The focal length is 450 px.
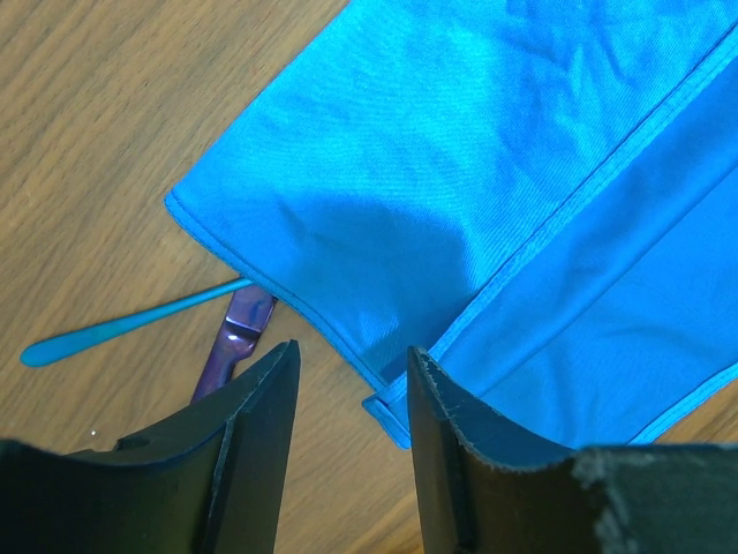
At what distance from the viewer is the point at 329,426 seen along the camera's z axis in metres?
0.23

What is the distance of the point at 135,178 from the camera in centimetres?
19.7

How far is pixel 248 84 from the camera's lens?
0.625ft

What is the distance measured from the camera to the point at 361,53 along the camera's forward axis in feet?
0.60

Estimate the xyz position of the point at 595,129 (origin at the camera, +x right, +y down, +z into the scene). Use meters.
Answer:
(0.097, -0.067, 0.197)

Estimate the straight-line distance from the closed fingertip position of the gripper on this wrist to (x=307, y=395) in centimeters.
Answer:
8.9

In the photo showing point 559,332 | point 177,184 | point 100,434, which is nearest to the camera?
point 177,184

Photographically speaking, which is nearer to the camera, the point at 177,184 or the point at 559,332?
the point at 177,184

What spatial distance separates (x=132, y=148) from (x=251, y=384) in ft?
0.47

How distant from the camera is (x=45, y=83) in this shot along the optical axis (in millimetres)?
186

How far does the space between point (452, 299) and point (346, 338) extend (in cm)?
5.3

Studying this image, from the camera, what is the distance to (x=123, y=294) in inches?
8.24

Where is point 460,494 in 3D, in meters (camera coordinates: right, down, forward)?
(0.011, 0.029, 0.061)

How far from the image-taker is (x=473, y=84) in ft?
0.62

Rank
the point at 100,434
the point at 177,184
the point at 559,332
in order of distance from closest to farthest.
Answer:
the point at 177,184, the point at 559,332, the point at 100,434

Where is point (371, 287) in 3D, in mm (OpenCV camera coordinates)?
(-2, 3, 209)

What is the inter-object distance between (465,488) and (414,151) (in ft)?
0.51

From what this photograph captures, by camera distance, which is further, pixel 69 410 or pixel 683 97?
pixel 69 410

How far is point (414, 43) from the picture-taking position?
0.18 m

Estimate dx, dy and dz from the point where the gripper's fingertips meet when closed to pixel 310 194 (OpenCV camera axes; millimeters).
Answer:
(-19, -60, 40)

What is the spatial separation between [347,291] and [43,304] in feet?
0.47

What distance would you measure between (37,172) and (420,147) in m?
0.17

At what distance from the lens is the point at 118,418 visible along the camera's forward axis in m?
0.22

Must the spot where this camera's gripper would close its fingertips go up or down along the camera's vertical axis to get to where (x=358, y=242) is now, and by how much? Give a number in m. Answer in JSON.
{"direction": "up", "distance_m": 0.041}

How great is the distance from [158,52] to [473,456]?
0.659 ft

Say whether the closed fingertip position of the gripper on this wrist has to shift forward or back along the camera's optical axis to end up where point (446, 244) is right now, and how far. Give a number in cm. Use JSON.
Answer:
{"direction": "forward", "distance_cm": 5.4}
